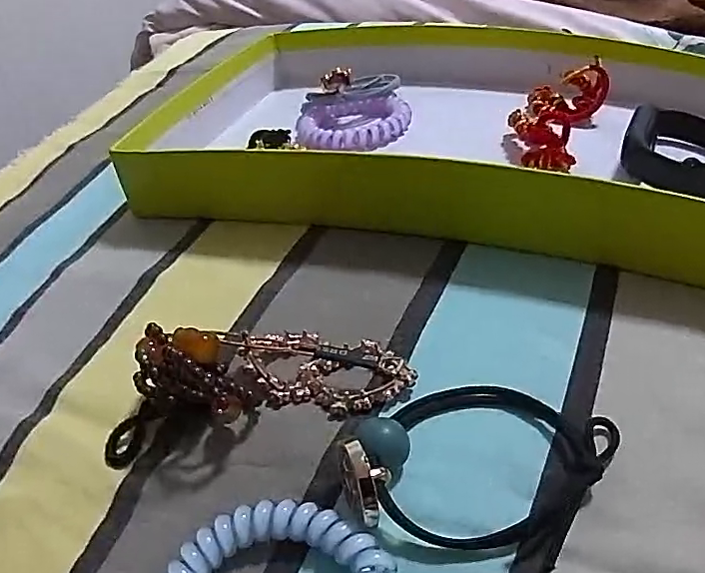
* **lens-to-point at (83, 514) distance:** 0.146 m
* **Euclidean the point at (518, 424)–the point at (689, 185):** 0.125 m
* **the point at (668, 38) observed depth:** 0.480 m
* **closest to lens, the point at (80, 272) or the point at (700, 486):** the point at (700, 486)
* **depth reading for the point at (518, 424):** 0.147 m
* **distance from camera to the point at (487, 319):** 0.178 m
